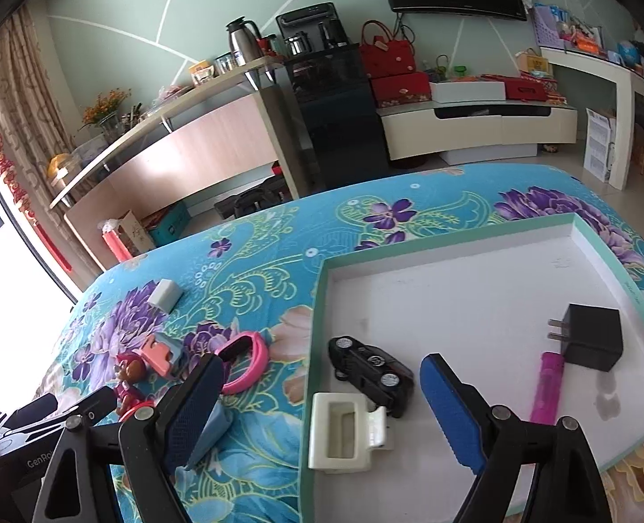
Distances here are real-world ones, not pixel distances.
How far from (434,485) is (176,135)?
1.636 metres

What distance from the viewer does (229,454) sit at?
16.5 cm

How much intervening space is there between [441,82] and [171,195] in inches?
63.67

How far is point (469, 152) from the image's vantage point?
1227 millimetres

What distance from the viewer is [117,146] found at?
0.812 meters

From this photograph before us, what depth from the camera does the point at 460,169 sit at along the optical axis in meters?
0.362

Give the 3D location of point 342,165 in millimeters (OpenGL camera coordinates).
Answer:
(96, 453, -1227)

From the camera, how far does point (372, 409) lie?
16.7cm

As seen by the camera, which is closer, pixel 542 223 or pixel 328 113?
pixel 542 223

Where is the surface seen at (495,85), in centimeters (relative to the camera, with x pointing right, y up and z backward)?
(87.9, 92.2, -97.4)

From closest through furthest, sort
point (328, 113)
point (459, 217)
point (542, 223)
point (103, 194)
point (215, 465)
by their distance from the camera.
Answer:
point (215, 465), point (542, 223), point (459, 217), point (328, 113), point (103, 194)

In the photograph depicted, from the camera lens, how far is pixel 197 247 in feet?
1.375

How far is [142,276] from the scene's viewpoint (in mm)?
429

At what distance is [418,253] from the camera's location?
0.251m

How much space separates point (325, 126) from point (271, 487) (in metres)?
1.232

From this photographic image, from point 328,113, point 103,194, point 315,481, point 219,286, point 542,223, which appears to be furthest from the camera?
point 103,194

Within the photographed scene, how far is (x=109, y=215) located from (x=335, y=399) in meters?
1.784

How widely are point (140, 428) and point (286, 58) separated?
1.278m

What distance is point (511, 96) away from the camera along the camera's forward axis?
1.012 m

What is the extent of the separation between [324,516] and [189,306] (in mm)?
285

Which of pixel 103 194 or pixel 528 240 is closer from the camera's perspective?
pixel 528 240

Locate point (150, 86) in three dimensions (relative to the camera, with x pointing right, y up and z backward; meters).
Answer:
(-1.022, 1.087, -1.162)

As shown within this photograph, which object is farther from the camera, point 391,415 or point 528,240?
point 528,240
